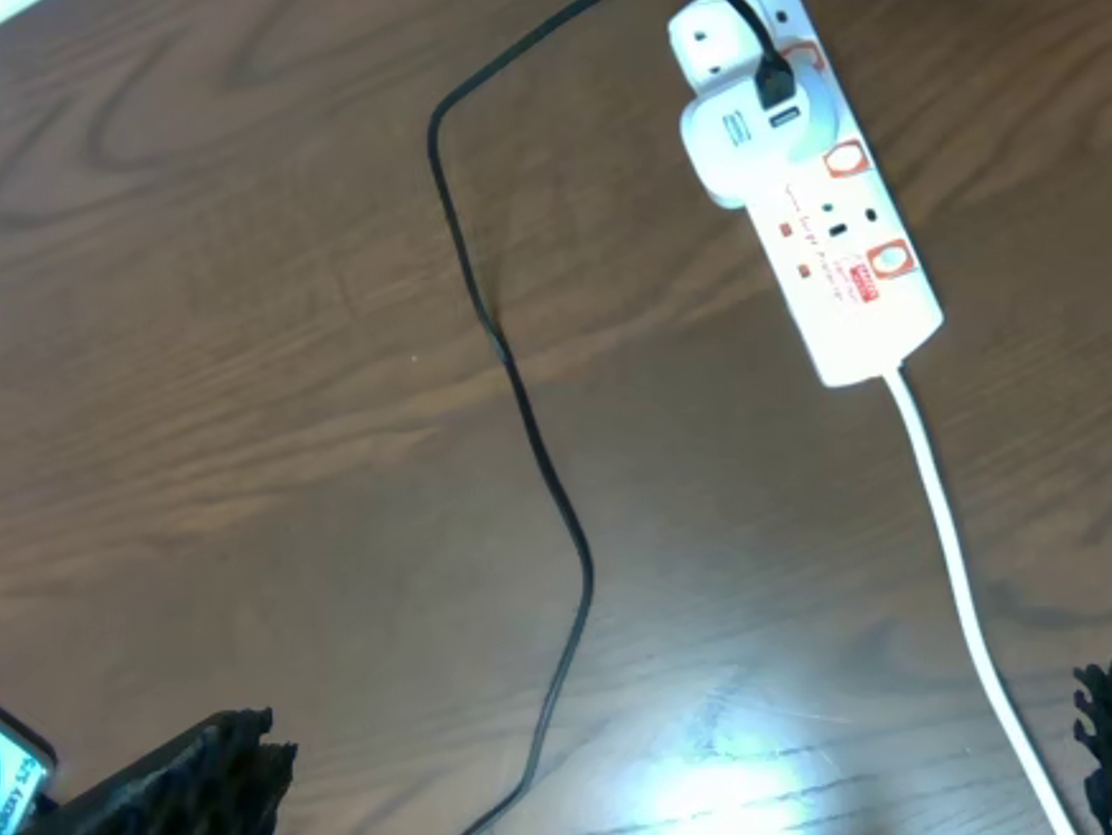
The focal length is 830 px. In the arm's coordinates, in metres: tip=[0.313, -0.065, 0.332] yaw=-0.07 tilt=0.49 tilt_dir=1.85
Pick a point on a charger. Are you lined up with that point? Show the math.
Charger: at (530, 431)
Spot straight below the gripper: (770, 536)
Offset right in the picture ≈ -0.131 m
Offset up in the picture ≈ 0.055 m
Picture right, in the arm's axes = (cos(yaw), sin(yaw)) = (cos(-0.07), sin(-0.07)) = (0.998, -0.070)
Picture up, in the arm's axes = (-sin(yaw), cos(yaw)) = (0.070, 0.998)
Move = offset right * picture right + offset up * picture up = -0.131 * (0.998, -0.070) + 0.055 * (0.070, 0.998) = (-0.127, 0.064) m
New position = tip + move = (0.313, -0.065) + (-0.127, 0.064) = (0.186, -0.001) m
Distance to move = sqrt((-0.127)^2 + 0.064^2) = 0.142 m
Lined up (within 0.02 m)? 0.142 >= 0.02, so no
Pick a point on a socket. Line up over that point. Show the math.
Socket: at (823, 212)
Spot straight below the gripper: (770, 536)
Offset right in the picture ≈ 0.026 m
Offset up in the picture ≈ 0.160 m
Picture right, in the arm's axes = (cos(yaw), sin(yaw)) = (cos(-0.07), sin(-0.07)) = (0.998, -0.070)
Picture up, in the arm's axes = (-sin(yaw), cos(yaw)) = (0.070, 0.998)
Move = offset right * picture right + offset up * picture up = 0.026 * (0.998, -0.070) + 0.160 * (0.070, 0.998) = (0.037, 0.158) m
New position = tip + move = (0.313, -0.065) + (0.037, 0.158) = (0.350, 0.093) m
Distance to move = sqrt(0.037^2 + 0.158^2) = 0.162 m
Lined up already (within 0.02 m)? 0.162 >= 0.02, so no
